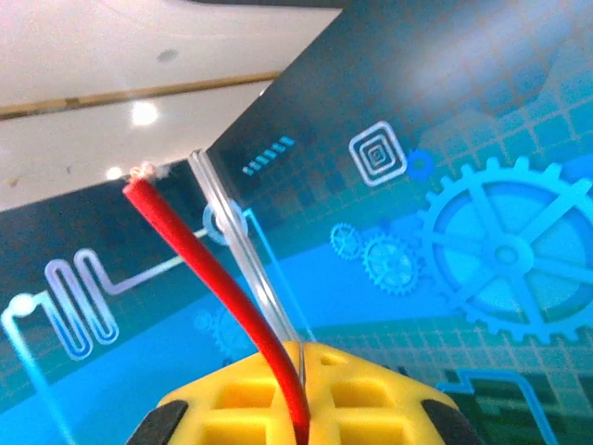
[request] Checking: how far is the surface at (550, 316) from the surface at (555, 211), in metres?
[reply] 0.158 metres.
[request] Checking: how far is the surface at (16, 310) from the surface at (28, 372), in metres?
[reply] 0.115 metres.
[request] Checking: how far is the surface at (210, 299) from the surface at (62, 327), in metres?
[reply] 0.312 metres.
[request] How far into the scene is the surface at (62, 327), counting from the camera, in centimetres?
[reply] 70.0 centimetres.
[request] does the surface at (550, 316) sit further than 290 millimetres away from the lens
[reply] Yep.
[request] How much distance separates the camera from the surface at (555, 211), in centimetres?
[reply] 46.2 centimetres.
